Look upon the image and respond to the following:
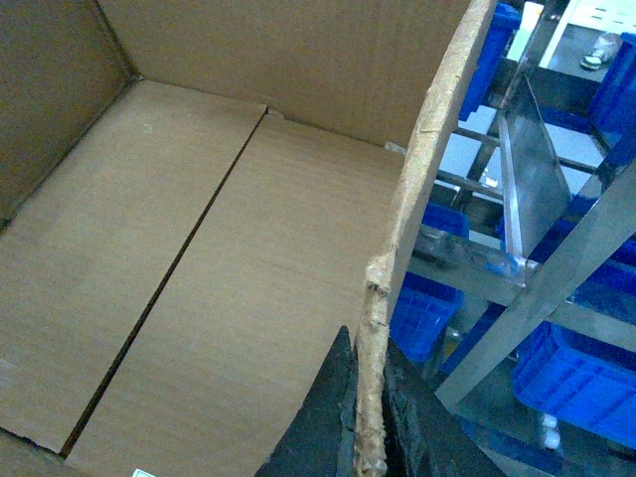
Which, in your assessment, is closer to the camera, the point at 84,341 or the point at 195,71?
the point at 84,341

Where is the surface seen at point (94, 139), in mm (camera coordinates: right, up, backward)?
(-196, 90, -338)

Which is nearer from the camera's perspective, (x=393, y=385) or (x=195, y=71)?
(x=393, y=385)

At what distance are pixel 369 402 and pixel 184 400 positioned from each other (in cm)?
19.9

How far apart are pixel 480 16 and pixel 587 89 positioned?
978mm

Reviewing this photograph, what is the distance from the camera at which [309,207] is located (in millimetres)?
309

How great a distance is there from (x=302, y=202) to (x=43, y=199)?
200mm

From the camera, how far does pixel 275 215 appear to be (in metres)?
0.305

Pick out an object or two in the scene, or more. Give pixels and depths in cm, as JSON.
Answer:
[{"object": "box", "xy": [189, 258], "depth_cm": 28.5}]

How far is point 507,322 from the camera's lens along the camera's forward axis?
447mm

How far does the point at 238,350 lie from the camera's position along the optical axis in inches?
10.00

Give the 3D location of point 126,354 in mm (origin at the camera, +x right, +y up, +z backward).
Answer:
(-125, -69, -250)

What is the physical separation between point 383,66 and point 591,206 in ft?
0.741

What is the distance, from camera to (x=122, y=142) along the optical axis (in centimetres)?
33.7

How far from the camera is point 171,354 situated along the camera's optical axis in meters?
0.252

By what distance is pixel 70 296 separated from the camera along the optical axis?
0.266 m

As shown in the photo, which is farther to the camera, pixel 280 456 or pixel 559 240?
pixel 559 240

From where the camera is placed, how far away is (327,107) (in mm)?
324
